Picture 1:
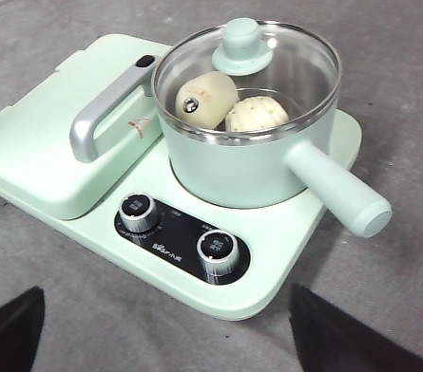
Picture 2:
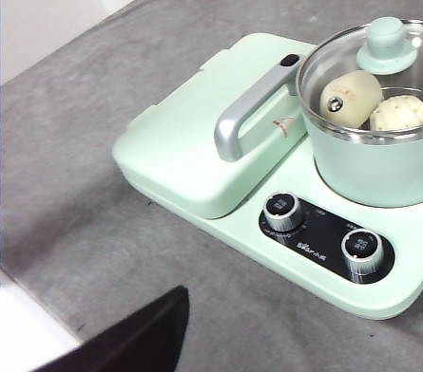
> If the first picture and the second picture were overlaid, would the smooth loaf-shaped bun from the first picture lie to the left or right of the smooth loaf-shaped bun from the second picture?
left
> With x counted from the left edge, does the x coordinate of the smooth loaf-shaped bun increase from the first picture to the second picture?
yes
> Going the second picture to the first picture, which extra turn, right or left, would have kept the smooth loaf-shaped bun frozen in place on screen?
left
